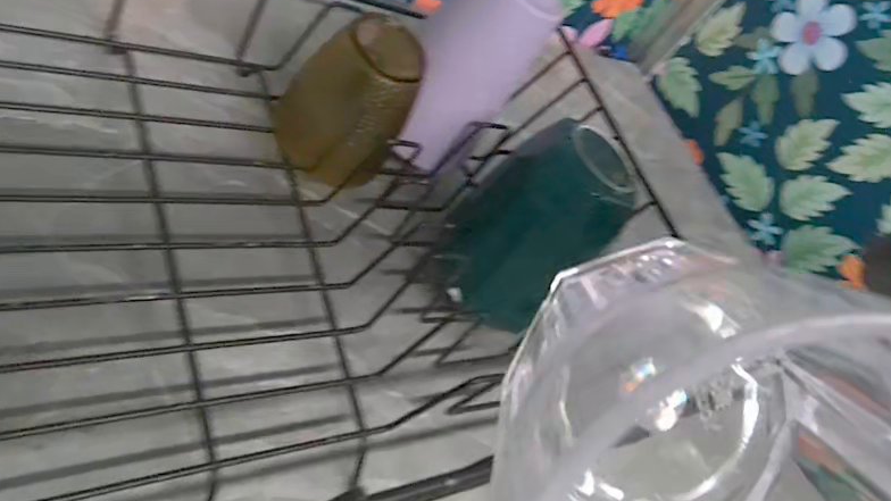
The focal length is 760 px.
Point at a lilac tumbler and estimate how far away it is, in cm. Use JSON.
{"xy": [488, 35], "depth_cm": 46.5}
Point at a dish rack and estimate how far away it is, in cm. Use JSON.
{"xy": [33, 361], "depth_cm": 32.2}
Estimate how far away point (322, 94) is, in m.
0.434
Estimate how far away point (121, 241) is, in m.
0.381
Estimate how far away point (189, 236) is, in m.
0.405
